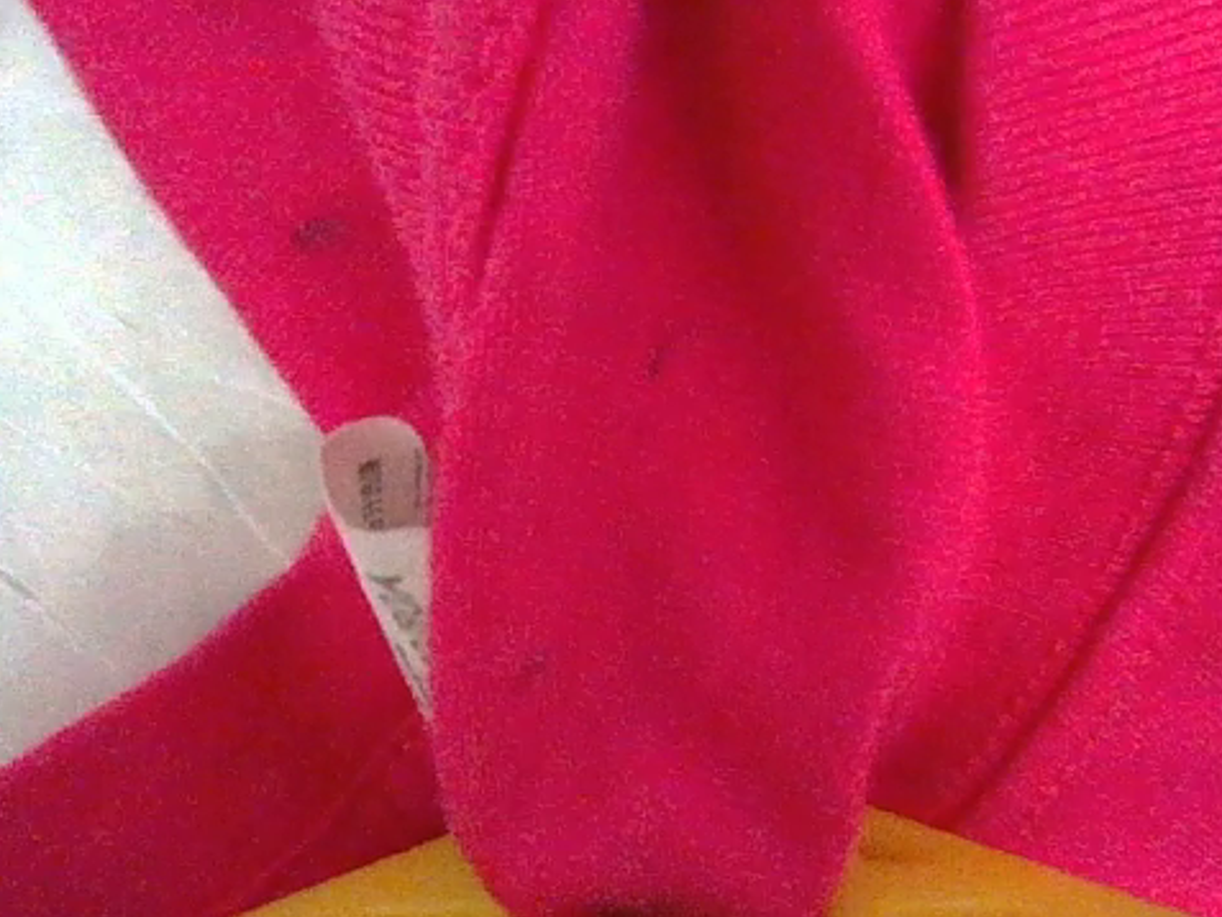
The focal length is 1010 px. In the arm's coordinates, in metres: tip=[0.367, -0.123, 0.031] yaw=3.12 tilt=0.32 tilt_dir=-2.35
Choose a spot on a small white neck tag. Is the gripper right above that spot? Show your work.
Small white neck tag: pixel (377, 472)
Spot straight below the gripper: (693, 850)
Offset right in the picture ≈ -0.026 m
Offset up in the picture ≈ 0.037 m
Picture right, in the arm's axes = (cos(yaw), sin(yaw)) = (cos(3.12), sin(3.12)) = (-1.000, 0.022)
Picture up, in the arm's axes = (-sin(yaw), cos(yaw)) = (-0.022, -1.000)
Move = offset right × picture right + offset up × picture up = -0.026 × (-1.000, 0.022) + 0.037 × (-0.022, -1.000) = (0.025, -0.038) m
New position = tip + move = (0.367, -0.123) + (0.025, -0.038) = (0.392, -0.161) m
Length of the move = √(0.025² + (-0.038)²) = 0.045 m
Lined up (within 0.02 m)? 0.045 ≥ 0.02, so no
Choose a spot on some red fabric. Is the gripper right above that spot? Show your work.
Red fabric: pixel (936, 293)
Spot straight below the gripper: (693, 850)
Offset right in the picture ≈ 0.014 m
Offset up in the picture ≈ 0.051 m
Picture right, in the arm's axes = (cos(yaw), sin(yaw)) = (cos(3.12), sin(3.12)) = (-1.000, 0.022)
Picture up, in the arm's axes = (-sin(yaw), cos(yaw)) = (-0.022, -1.000)
Move = offset right × picture right + offset up × picture up = 0.014 × (-1.000, 0.022) + 0.051 × (-0.022, -1.000) = (-0.015, -0.051) m
New position = tip + move = (0.367, -0.123) + (-0.015, -0.051) = (0.352, -0.174) m
Length of the move = √((-0.015)² + (-0.051)²) = 0.053 m
Lined up (within 0.02 m)? 0.053 ≥ 0.02, so no
